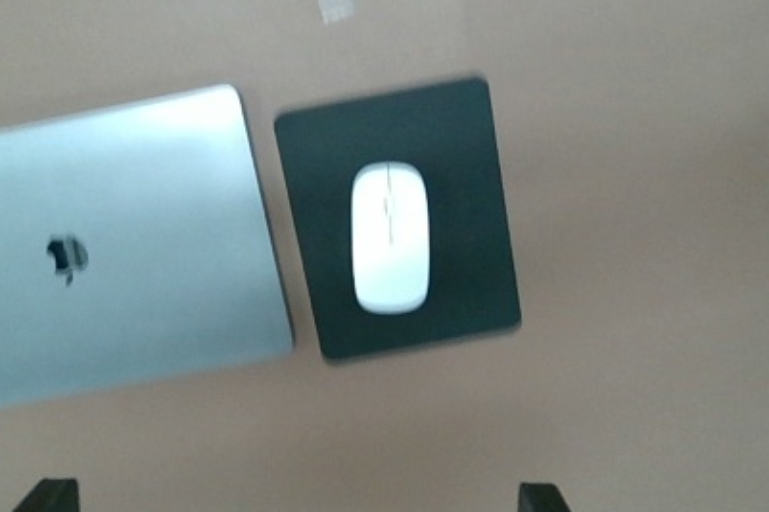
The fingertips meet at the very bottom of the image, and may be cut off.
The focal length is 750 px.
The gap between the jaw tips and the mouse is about 16.1 inches.
